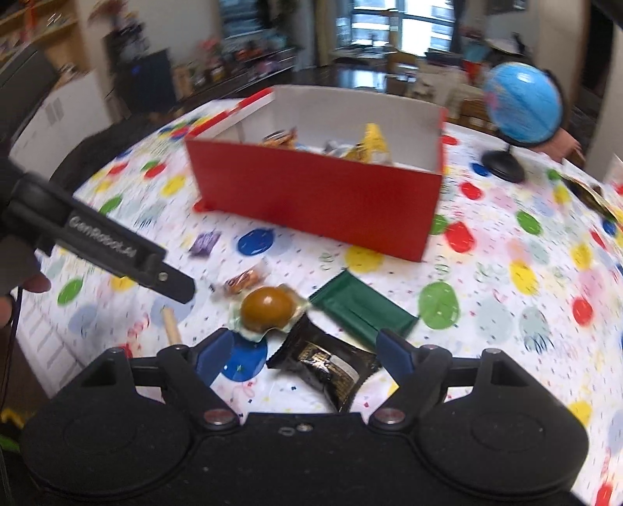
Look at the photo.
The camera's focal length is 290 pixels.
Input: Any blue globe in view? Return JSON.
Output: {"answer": true}
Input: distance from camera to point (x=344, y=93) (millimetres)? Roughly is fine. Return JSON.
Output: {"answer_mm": 380}
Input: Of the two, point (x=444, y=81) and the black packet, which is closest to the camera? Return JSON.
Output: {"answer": "black packet"}
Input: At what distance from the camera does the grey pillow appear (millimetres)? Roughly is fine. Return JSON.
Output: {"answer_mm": null}
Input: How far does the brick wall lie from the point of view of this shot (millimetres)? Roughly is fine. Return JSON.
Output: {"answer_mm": null}
